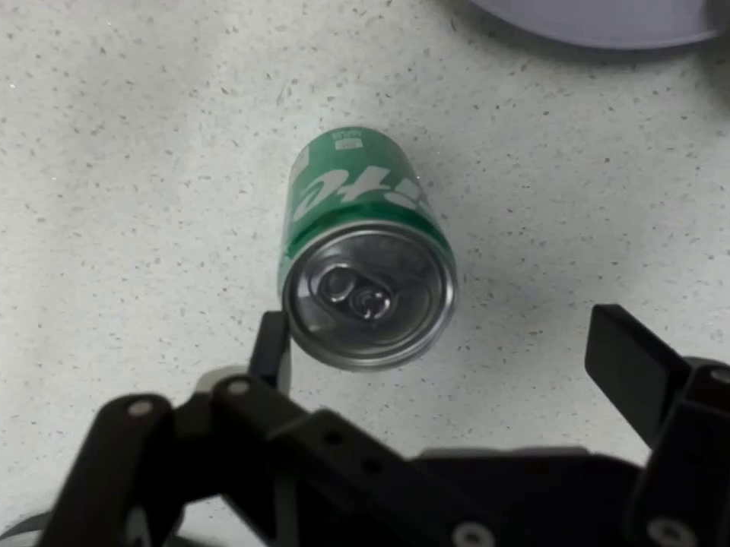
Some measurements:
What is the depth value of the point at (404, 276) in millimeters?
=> ~165 mm.
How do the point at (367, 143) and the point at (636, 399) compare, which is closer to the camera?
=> The point at (636, 399).
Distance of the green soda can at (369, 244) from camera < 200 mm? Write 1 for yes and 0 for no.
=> 1
